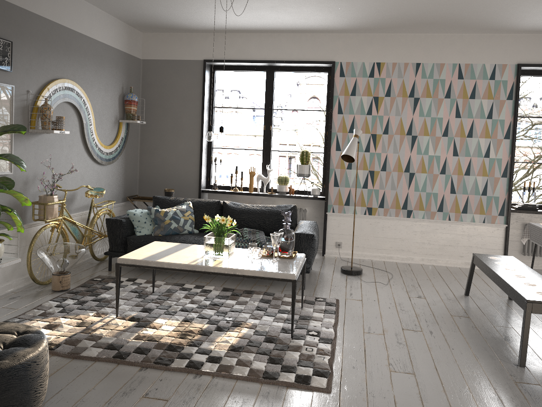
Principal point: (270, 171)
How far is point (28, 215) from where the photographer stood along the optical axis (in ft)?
15.0

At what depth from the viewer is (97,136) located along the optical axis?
564 centimetres

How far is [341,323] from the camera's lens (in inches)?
155

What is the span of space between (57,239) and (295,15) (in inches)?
141

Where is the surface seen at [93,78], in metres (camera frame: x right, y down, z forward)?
(-2.10, -1.11, 5.56)

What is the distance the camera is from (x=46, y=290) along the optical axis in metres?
4.43

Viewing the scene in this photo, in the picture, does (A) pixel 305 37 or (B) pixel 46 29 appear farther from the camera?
(A) pixel 305 37

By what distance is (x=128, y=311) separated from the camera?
3.92 meters

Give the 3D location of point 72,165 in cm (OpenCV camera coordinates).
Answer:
(-205, -6, 484)

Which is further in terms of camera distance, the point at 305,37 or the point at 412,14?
the point at 305,37

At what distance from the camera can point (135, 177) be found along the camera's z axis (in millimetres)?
6752

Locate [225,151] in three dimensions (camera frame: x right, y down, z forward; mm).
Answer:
(-3767, -1613, 38533)

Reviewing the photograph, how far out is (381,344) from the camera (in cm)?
353

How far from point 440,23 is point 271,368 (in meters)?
4.41

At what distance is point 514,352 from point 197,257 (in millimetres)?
2527

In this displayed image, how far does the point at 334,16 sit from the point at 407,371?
3926 millimetres

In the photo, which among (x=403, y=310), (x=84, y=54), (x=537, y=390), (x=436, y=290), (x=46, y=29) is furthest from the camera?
(x=84, y=54)

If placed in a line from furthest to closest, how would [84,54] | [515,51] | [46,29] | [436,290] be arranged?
[515,51], [84,54], [436,290], [46,29]

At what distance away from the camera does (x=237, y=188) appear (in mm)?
6667

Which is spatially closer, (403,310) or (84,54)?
(403,310)

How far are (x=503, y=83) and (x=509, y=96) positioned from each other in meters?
0.18

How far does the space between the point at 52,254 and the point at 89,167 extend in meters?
1.57

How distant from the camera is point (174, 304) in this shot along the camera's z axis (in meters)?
4.14
